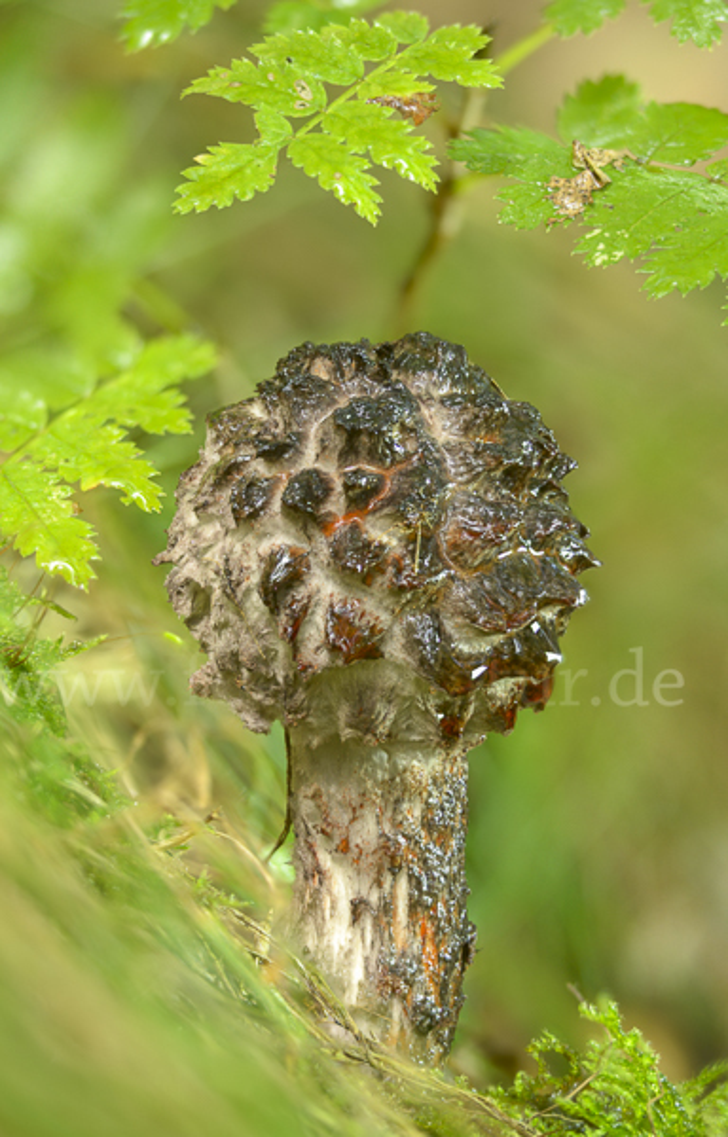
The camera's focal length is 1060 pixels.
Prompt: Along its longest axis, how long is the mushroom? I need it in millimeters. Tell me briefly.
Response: About 111 mm, I think.

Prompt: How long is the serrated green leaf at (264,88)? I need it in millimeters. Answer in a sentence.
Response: I'd say 21 mm.

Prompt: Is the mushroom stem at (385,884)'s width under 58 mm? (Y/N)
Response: Y

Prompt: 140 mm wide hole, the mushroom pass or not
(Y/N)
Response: Y

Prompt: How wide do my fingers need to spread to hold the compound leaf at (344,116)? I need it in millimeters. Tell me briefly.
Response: Probably around 32 mm.

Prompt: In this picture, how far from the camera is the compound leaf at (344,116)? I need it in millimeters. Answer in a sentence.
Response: It's about 169 mm away.

